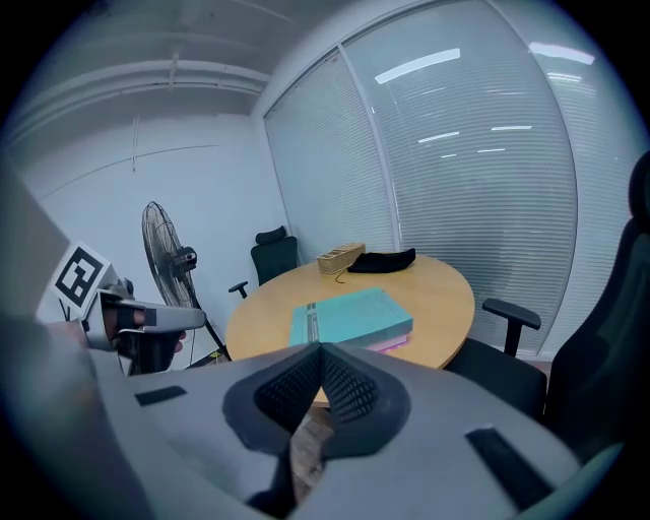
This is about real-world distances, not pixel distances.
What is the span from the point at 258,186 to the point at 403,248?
148.7 centimetres

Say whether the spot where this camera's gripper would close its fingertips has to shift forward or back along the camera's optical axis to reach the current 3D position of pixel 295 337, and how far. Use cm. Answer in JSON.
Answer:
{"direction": "forward", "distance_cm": 18.9}

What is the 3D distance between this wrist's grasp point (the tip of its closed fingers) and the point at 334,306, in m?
0.277

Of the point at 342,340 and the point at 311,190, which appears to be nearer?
the point at 342,340

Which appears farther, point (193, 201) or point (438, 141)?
point (193, 201)

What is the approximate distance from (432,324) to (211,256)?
5.366 feet

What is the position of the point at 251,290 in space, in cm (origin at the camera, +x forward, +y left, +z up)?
(151.0, 78.9, -28.2)

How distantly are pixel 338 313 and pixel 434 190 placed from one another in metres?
0.808

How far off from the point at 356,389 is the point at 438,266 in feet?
2.269

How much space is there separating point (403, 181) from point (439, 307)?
723 mm

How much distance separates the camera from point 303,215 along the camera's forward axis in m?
1.385

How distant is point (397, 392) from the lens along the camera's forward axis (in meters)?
0.046

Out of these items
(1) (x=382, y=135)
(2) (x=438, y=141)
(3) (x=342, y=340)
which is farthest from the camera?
(1) (x=382, y=135)

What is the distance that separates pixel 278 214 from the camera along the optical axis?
154.4 centimetres

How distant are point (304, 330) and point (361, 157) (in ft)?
3.365

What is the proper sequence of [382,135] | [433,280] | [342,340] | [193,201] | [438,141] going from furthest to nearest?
[193,201] > [382,135] > [438,141] > [433,280] > [342,340]

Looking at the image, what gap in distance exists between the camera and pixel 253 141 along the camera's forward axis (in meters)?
1.319

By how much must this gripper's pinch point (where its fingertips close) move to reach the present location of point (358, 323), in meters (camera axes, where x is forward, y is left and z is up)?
(0.189, -0.071, -0.067)

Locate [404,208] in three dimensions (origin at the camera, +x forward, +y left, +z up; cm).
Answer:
(81.3, -45.8, 32.5)

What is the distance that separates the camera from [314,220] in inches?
51.88

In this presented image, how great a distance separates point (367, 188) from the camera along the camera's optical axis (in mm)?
917

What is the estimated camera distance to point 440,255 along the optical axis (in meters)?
0.763

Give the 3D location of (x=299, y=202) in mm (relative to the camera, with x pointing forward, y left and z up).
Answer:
(1356, 254, 572)

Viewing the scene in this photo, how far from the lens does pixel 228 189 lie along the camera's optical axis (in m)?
1.268

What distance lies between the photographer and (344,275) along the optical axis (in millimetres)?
730

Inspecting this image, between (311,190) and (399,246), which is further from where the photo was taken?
(311,190)

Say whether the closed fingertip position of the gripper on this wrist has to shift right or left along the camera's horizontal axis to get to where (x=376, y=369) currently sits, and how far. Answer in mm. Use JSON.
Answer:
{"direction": "right", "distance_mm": 31}
